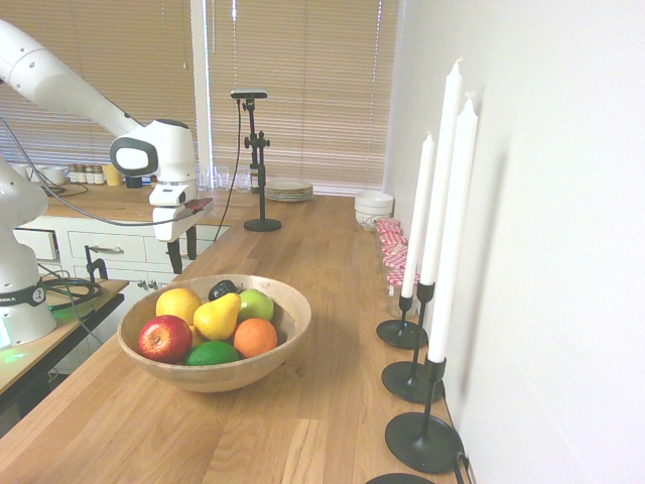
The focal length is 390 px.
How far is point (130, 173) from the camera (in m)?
0.868
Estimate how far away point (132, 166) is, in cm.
85.4
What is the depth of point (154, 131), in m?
0.848
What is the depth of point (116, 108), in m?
0.935
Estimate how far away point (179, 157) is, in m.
0.865
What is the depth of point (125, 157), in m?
0.848
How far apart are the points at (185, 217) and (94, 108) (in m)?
0.324
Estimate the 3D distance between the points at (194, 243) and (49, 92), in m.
0.438
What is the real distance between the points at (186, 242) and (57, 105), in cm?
40.3
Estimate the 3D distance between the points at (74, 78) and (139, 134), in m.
0.180
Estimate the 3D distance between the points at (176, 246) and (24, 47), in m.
0.488
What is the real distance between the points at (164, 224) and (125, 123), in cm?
29.3
